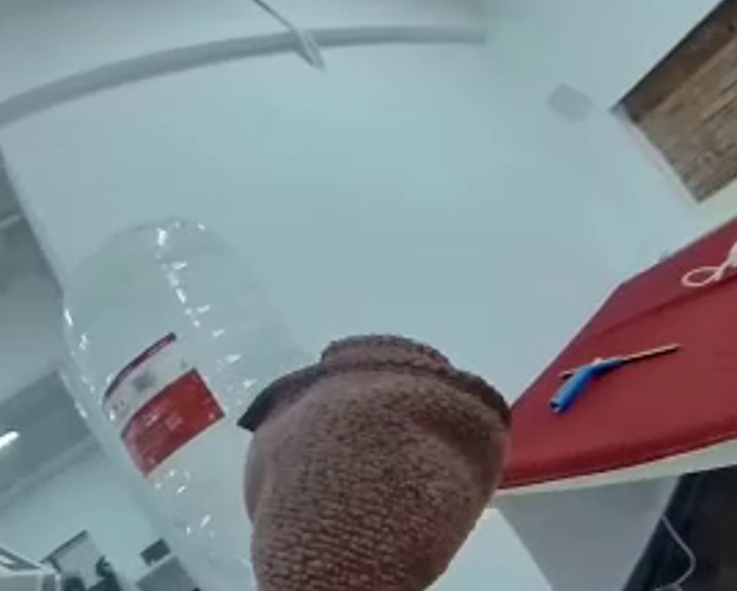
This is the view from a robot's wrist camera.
> Is the surface at (356,15) nearer the camera than the surface at (6,339) is?
yep
> The bottle seen at (158,386) is how far from the camera (meters)? A rough figure will do.
0.4 m
> closer one? the surface at (48,92) / the surface at (587,64)
the surface at (48,92)
